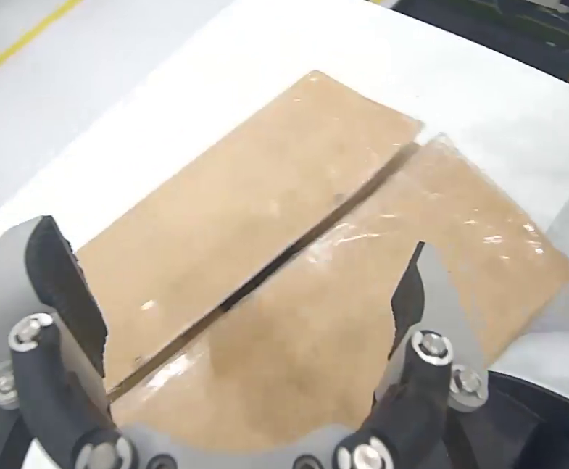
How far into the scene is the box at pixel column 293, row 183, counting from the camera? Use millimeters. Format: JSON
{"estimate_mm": 259}
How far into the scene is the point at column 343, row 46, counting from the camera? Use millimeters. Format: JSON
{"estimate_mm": 533}
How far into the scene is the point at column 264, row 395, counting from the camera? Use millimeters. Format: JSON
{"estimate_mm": 206}
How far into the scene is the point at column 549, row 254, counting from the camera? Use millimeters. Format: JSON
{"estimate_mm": 221}
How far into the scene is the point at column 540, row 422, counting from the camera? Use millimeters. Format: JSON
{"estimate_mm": 626}
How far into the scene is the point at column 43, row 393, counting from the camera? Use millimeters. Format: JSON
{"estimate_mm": 63}
